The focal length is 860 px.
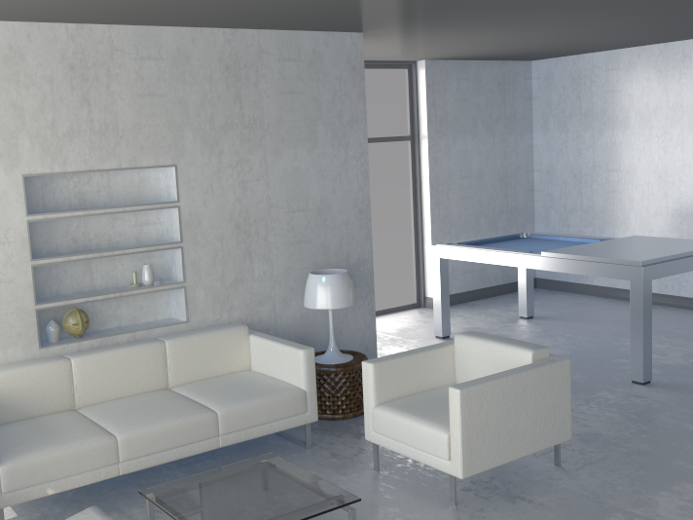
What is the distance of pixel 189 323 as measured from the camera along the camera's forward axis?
5.40 meters

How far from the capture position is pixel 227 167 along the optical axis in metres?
5.47

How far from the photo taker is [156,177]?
17.8 ft

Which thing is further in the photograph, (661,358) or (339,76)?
(661,358)

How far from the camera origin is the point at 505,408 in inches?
166

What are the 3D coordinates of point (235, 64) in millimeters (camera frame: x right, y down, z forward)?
(-707, -1236, 5446)

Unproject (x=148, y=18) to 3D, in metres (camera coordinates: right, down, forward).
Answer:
(-1.10, -1.35, 4.77)

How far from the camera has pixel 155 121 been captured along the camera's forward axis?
5.16 meters

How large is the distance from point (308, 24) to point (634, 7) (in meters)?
2.06

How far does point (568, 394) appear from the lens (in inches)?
177

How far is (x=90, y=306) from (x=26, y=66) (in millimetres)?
1462

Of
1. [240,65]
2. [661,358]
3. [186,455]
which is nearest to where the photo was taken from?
[186,455]

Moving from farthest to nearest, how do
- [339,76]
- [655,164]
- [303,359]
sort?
[655,164], [339,76], [303,359]

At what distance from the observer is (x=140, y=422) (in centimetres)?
445

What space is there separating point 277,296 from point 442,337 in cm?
224

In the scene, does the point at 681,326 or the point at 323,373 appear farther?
the point at 681,326

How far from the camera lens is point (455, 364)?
16.1 feet

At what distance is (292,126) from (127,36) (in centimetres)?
124

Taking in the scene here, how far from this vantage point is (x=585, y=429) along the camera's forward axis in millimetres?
5143

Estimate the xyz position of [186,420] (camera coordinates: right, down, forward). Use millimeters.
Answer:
(-841, 841, 4510)

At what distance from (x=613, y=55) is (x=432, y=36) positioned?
292 cm

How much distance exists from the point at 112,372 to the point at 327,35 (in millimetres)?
2658
